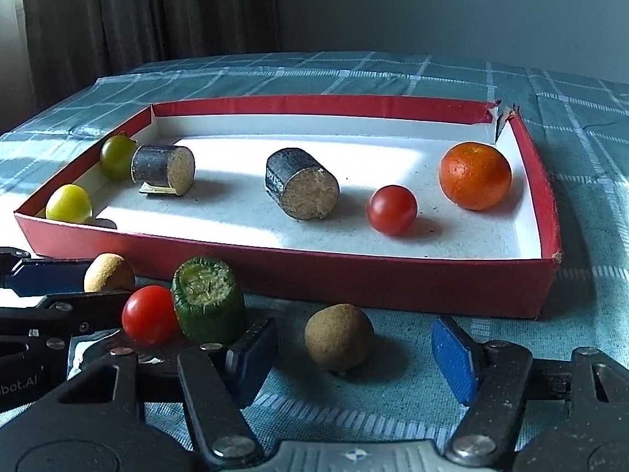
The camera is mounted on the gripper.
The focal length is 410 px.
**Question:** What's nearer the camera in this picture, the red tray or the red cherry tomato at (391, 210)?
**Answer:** The red tray

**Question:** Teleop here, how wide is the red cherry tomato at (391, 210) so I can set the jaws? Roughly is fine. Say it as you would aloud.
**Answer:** Twenty-five millimetres

